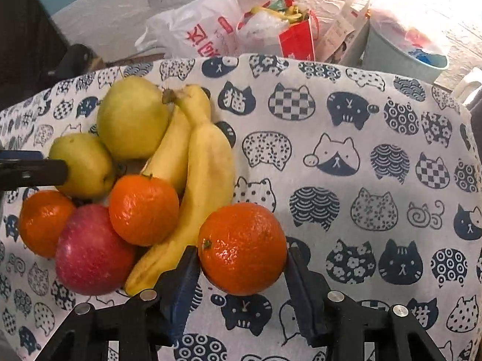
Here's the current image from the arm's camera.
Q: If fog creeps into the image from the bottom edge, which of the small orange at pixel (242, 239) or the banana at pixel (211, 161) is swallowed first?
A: The small orange.
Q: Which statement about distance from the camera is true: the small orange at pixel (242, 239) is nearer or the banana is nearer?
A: The small orange is nearer.
